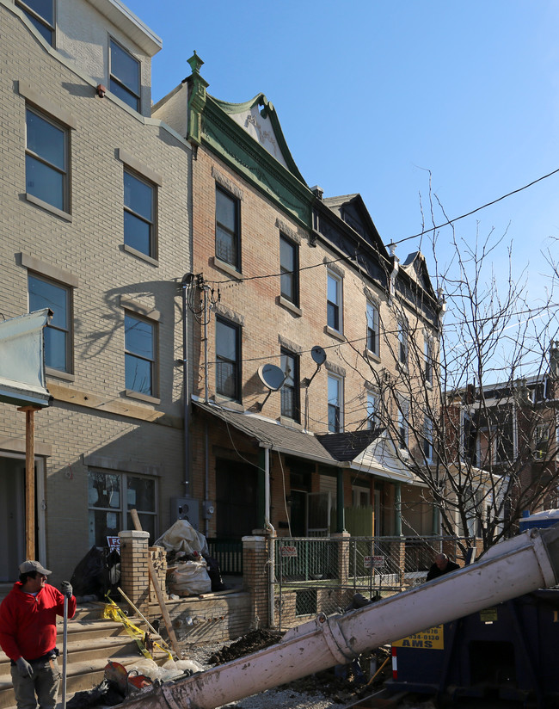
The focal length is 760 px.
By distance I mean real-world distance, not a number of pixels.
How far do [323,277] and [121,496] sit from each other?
10340mm

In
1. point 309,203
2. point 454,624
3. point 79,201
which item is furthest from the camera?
point 309,203

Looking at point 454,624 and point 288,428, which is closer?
point 454,624

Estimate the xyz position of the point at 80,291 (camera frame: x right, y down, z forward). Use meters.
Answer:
(-3.53, -1.12, 13.39)

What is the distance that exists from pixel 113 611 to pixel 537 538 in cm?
780

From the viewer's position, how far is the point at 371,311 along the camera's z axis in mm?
25078

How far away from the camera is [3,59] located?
12.4 m

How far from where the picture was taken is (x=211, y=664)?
11070 mm

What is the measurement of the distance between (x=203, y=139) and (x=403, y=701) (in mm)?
13435

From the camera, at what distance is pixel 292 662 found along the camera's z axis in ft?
16.3

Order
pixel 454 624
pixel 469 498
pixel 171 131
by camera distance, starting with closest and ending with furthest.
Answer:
1. pixel 454 624
2. pixel 469 498
3. pixel 171 131

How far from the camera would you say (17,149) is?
1241 cm

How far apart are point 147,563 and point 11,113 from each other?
24.9 ft

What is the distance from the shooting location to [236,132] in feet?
59.6

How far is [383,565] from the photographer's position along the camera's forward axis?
539 inches

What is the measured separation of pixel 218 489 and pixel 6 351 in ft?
26.8

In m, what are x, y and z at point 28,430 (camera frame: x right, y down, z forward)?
(-3.18, 0.97, 9.59)

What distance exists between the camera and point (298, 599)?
1527cm

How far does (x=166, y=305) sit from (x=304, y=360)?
6040 mm

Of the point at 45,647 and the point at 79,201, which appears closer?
the point at 45,647

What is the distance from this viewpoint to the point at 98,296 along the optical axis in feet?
45.2

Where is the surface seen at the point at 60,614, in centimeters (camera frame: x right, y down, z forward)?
(-220, 262, 760)

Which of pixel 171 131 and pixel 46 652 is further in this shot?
pixel 171 131
